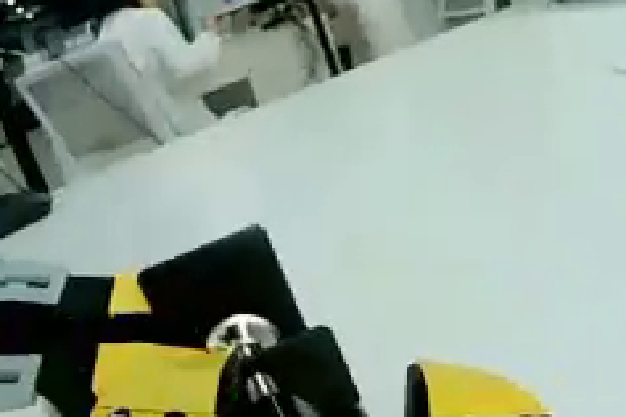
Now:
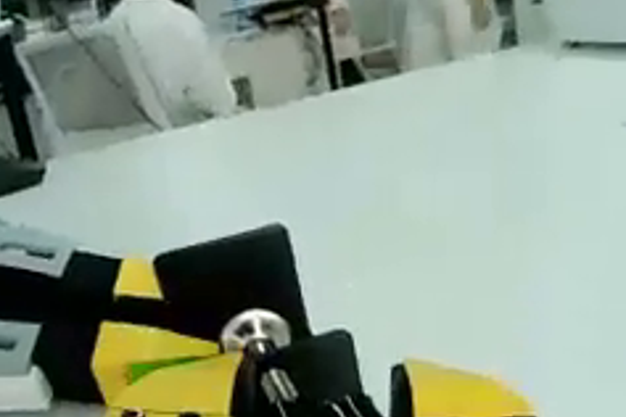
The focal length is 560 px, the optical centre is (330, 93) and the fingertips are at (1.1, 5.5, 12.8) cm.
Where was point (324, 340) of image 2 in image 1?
[307, 337]
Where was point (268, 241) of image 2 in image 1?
[247, 243]
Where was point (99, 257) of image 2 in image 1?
[92, 279]
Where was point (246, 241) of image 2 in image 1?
[226, 246]
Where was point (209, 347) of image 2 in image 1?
[198, 355]
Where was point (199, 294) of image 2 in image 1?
[184, 304]
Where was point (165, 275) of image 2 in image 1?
[150, 289]
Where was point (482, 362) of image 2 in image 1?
[492, 361]
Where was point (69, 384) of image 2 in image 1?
[74, 409]
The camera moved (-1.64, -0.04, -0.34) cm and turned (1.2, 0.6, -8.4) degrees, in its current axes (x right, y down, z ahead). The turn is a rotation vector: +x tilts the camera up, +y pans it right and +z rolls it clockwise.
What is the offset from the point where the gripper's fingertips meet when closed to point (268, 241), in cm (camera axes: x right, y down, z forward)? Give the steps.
Same point in image 1: (247, 243)
Lens distortion: small
Corrected for the turn = (247, 243) rotated by (-1.2, -0.6, 8.4) degrees = (218, 242)
Parallax in x = 218 - 268 = -50 px
Pixels from centre = 218 - 330 = -112 px
Depth = (focal length * move right - pixels from centre * move ahead) / parallax = (560 * (-1.64) - (-112) * (-0.34)) / (-50) = (-918.4 - 38.08) / (-50) = -956.48 / (-50) = 19.1 cm
Right of the camera ≈ -2.2 cm
Down from the camera ≈ 5.2 cm
From the fingertips = (right, down, depth) - fingertips = (-2.2, 5.2, 19.1) - (1.1, 5.5, 12.8) = (-3.3, -0.3, 6.3) cm
Between the fingers? no
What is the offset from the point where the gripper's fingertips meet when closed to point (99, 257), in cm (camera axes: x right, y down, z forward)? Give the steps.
Same point in image 1: (92, 279)
Lens distortion: too large to triangulate
Depth ≈ 20.0 cm
Right of the camera ≈ -9.1 cm
Down from the camera ≈ 6.5 cm
From the fingertips = (right, down, depth) - fingertips = (-9.1, 6.5, 20.0) - (1.1, 5.5, 12.8) = (-10.2, 1.0, 7.2) cm
Between the fingers? no
